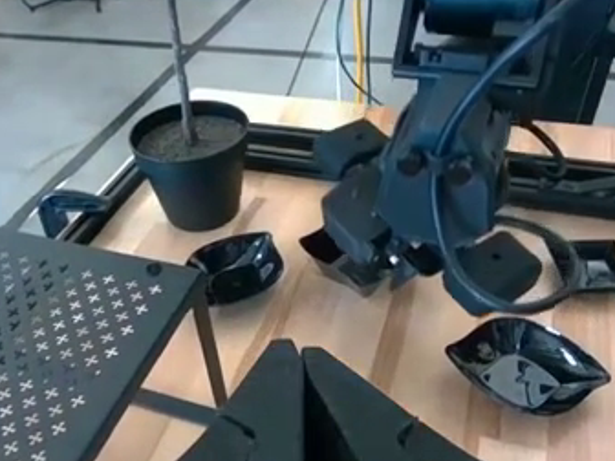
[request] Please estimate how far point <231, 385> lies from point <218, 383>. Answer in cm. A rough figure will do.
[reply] 6 centimetres.
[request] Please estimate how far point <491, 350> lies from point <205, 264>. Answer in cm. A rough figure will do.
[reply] 25 centimetres.
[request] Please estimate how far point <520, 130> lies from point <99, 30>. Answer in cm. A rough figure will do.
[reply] 317 centimetres.
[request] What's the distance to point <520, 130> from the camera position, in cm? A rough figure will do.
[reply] 72 centimetres.
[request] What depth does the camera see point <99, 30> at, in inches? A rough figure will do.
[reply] 132 inches.
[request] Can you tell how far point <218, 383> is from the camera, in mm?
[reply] 405 millimetres.
